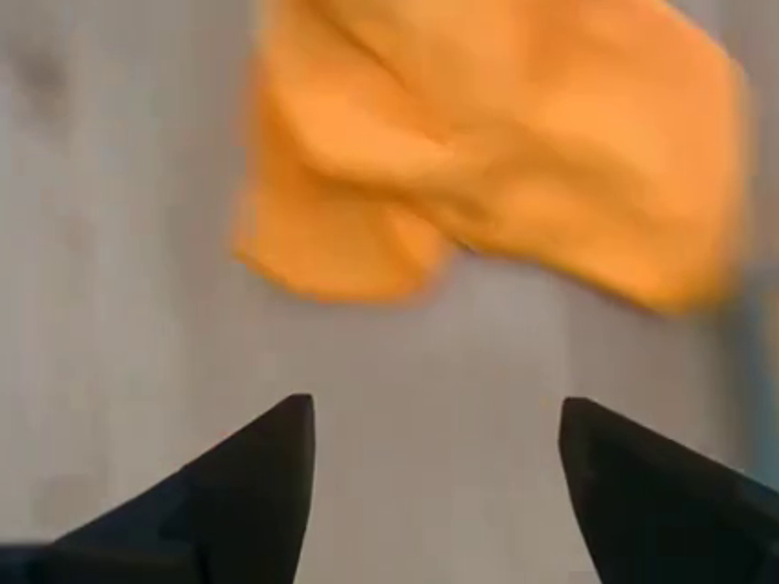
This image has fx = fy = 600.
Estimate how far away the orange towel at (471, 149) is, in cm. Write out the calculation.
Real size ≈ 22.1 cm
Endpoints: (256, 143), (743, 158)
Size in pixels = √((743 - 256)² + (158 - 143)²) = 487 px
Depth = focal length × real size / size in pixels = 600 × 22.1 / 487 = 27.2 cm
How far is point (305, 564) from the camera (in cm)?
29.1
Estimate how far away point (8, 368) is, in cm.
31.5
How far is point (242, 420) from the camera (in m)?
0.298
